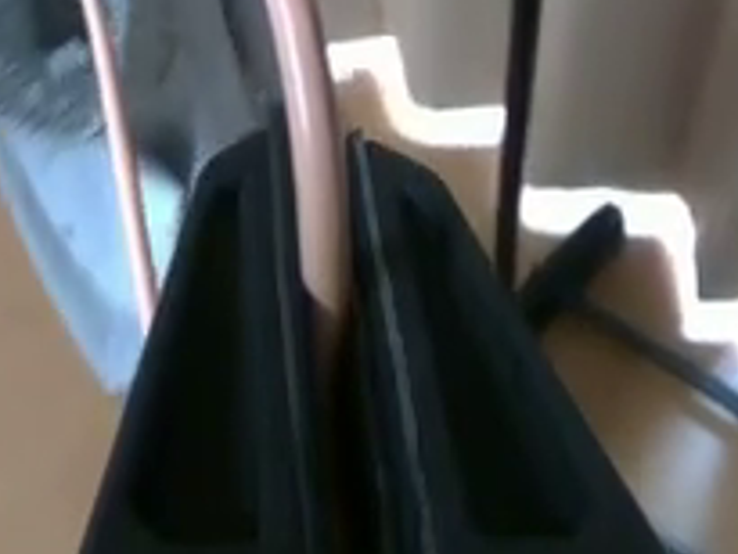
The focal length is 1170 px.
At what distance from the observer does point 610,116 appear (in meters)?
1.052

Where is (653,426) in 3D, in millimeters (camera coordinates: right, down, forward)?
(248, 131, 1070)

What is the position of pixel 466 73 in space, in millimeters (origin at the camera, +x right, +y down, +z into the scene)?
(92, -199, 1148)

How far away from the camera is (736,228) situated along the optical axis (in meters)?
1.068

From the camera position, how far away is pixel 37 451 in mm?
1224

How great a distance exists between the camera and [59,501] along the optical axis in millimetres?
1190

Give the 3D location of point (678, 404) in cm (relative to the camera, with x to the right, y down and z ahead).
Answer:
(27.1, 11.2, 107.7)

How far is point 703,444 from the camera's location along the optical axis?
41.54 inches

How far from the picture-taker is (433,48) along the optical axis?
1.119m

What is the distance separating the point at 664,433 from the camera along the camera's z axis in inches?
41.92

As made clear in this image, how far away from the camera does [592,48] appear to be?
995 mm

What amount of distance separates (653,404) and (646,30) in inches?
13.38

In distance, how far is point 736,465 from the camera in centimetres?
104.2
